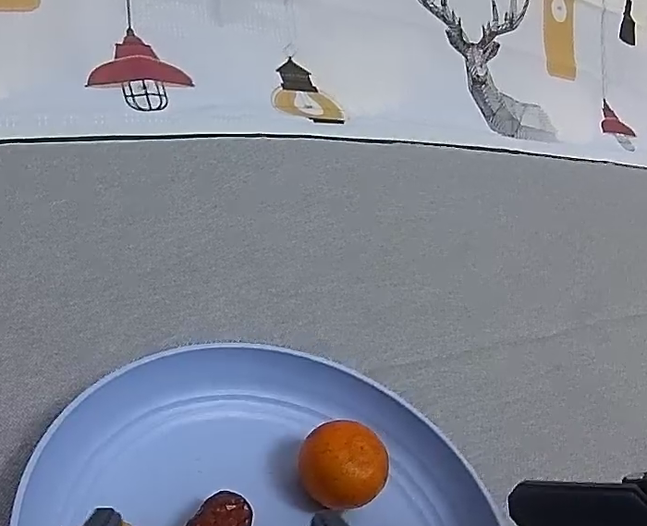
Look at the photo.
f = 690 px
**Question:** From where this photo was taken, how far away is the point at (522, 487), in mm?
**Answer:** 235mm or so.

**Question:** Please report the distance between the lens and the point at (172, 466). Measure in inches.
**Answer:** The depth is 10.3in.

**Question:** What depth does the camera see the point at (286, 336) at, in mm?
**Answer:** It's 350mm away.

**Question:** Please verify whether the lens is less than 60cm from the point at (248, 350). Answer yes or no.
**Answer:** Yes

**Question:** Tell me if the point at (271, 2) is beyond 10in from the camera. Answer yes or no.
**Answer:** Yes

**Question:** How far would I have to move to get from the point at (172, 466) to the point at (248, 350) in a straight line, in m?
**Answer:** It's about 0.062m.

